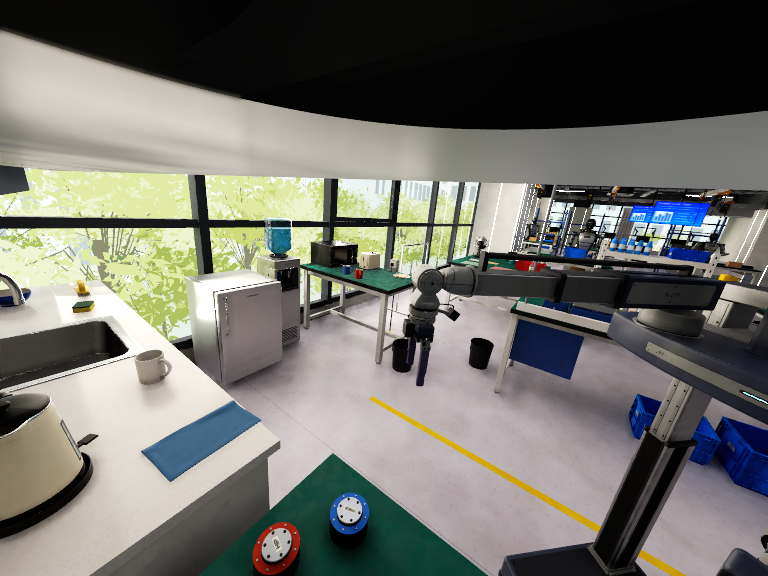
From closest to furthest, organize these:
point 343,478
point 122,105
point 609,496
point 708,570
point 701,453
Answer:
point 122,105 → point 343,478 → point 708,570 → point 609,496 → point 701,453

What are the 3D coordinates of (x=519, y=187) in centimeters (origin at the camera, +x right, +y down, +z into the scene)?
(355.4, -263.6, 713.5)

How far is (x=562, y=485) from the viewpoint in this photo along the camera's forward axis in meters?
1.716

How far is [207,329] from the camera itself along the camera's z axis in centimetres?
225.6

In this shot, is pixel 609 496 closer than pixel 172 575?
No

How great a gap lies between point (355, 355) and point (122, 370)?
2.116m

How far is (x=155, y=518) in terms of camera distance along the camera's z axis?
56.9 cm

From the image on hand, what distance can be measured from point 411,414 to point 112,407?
183.7 cm

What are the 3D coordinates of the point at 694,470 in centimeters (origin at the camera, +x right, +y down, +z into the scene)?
(218.8, 128.6, 191.7)

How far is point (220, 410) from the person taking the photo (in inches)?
33.74

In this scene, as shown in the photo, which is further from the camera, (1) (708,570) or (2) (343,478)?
(1) (708,570)

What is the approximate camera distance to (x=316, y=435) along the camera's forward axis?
1912 millimetres

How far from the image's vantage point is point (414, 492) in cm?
158.9

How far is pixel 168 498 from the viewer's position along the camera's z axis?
23.94 inches

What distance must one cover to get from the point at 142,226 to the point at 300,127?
2.810 meters

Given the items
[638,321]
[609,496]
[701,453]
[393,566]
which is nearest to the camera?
[393,566]

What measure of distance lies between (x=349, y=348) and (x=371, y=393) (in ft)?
2.630

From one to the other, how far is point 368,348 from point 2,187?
9.873ft

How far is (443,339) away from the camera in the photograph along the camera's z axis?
139.45 inches

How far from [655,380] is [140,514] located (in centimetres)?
435.3

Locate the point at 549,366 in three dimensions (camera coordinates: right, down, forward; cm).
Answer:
(141.6, 67.1, 232.7)

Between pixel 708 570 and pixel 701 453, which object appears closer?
pixel 708 570

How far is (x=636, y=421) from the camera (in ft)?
7.178
